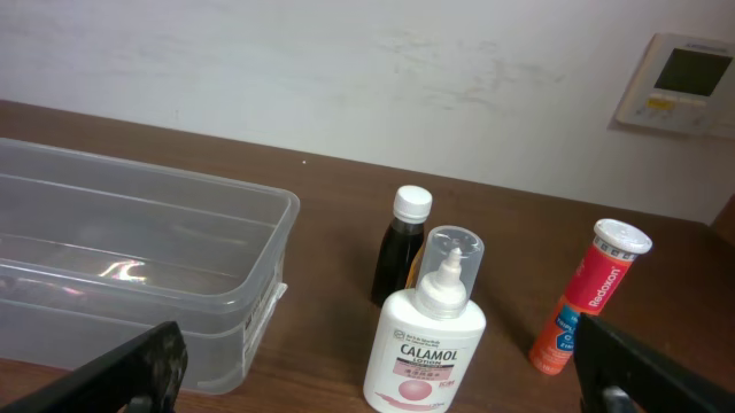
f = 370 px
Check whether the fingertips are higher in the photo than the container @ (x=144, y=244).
Nope

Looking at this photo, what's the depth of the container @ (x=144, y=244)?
About 13.6 inches

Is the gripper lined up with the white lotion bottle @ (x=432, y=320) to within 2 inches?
Nope

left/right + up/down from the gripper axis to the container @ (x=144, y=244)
8.2 inches to the left, 4.2 inches down

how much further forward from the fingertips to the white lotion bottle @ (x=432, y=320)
About 3.7 inches

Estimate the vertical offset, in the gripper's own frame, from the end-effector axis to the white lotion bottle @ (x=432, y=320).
3.0 inches down

